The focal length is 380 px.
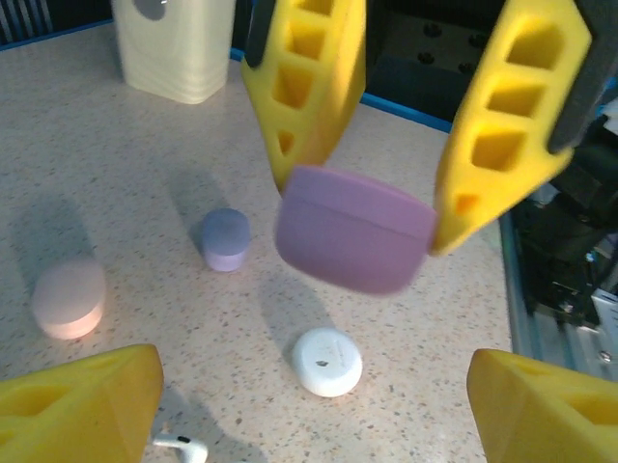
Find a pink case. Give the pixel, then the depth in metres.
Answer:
(68, 297), 0.243 metres

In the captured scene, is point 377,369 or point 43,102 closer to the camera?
point 377,369

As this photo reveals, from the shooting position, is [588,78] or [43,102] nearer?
[588,78]

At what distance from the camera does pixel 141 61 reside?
1.586ft

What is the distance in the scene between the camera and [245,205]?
0.386 meters

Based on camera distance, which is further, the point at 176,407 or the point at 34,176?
the point at 34,176

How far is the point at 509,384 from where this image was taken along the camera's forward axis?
0.073 m

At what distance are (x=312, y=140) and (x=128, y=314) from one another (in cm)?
23.2

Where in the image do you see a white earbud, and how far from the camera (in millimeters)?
(183,447), 208 millimeters

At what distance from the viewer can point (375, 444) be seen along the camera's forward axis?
242 millimetres

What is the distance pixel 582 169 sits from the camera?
1.121ft

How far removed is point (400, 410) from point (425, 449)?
2.8 centimetres

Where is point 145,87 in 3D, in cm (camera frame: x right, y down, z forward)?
(-22.3, -19.6, 50.9)

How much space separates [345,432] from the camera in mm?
243

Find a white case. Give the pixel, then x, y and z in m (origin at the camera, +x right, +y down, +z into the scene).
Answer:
[327, 362], at (0.013, 0.089, 0.255)

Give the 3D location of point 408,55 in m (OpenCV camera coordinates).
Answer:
(0.039, -0.068, 0.145)

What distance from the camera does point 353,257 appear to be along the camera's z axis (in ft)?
0.267

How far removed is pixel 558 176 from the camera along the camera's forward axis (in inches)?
14.32

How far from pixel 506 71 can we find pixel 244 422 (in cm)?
23.4

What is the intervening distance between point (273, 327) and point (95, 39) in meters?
0.598
